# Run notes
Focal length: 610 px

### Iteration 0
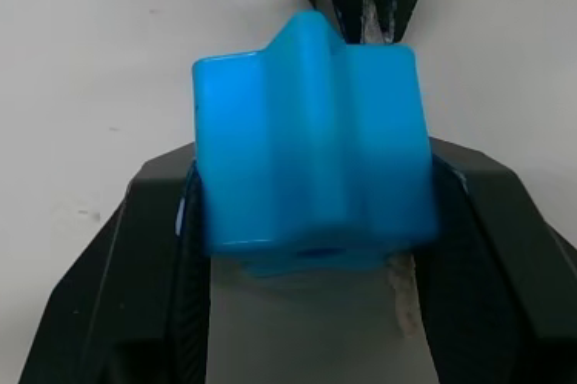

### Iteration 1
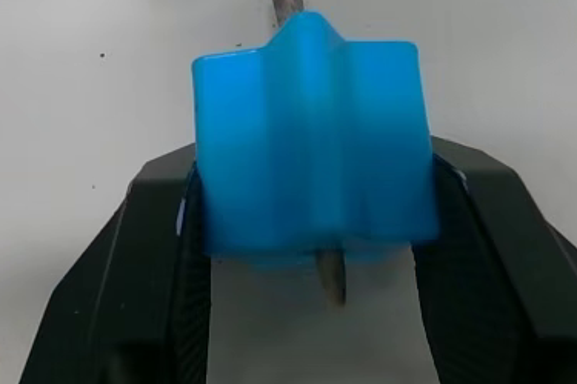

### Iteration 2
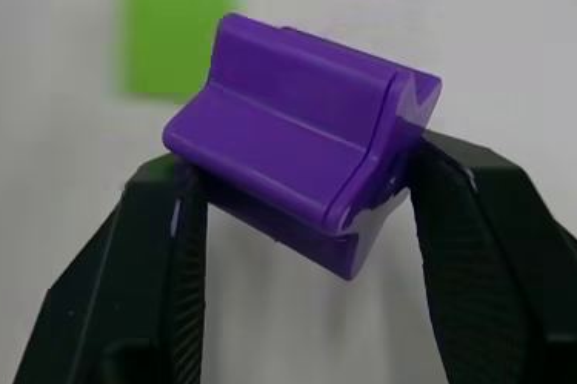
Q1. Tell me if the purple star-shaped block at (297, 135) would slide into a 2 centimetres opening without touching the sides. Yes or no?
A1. no

